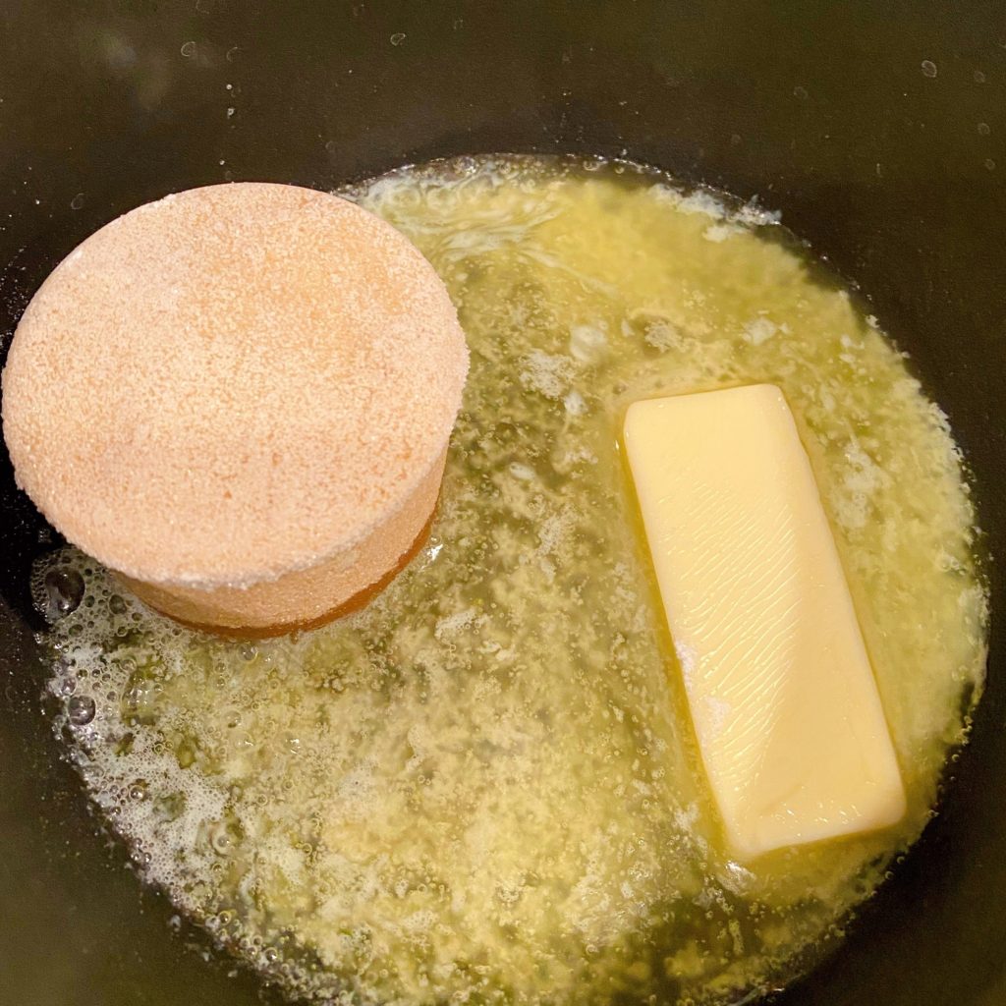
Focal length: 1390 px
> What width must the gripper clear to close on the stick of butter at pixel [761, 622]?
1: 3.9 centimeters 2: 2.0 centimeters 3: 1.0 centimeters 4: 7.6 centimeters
1
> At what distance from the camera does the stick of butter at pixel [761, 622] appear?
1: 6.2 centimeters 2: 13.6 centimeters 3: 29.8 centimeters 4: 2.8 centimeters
3
